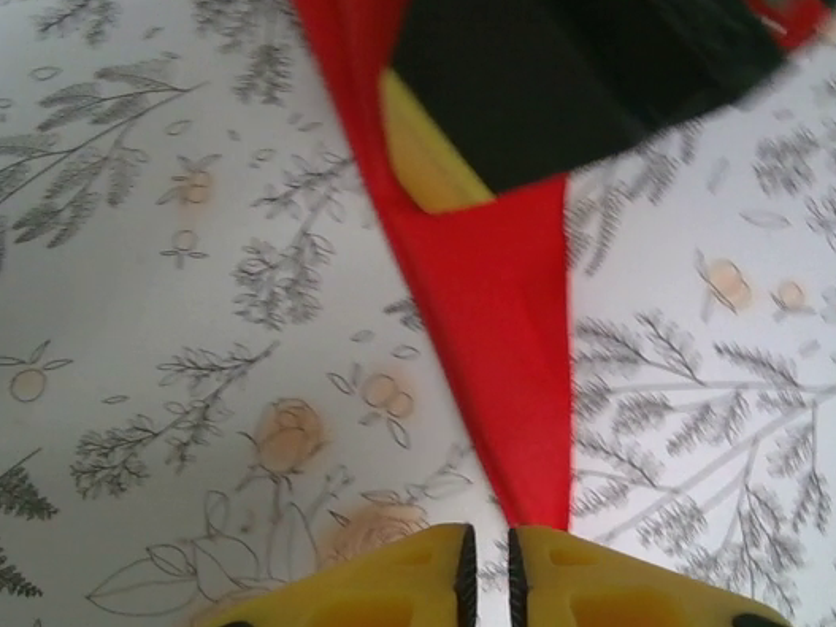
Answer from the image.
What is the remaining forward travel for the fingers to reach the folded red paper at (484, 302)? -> 3.2 inches
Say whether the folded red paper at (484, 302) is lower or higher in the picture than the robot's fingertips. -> higher
